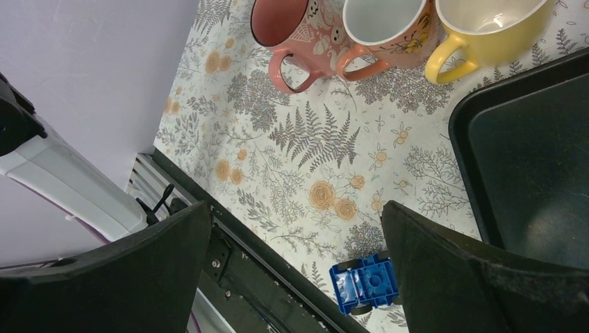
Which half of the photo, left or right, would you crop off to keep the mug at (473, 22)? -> left
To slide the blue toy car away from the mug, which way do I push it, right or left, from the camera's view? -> left
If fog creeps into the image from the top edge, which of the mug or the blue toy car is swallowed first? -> the mug
